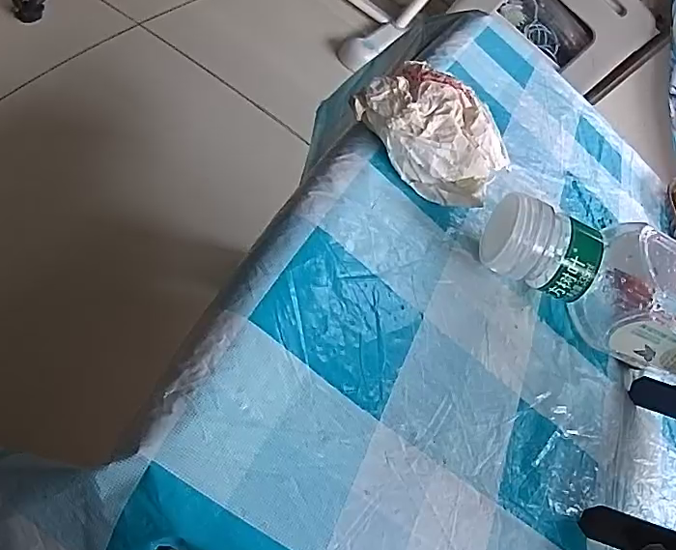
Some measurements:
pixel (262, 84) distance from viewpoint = 99.5 cm
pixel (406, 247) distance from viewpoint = 24.9 cm
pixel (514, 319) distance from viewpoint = 26.5 cm
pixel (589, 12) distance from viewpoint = 111.4 cm
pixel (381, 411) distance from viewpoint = 19.4 cm
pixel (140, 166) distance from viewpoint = 76.4 cm
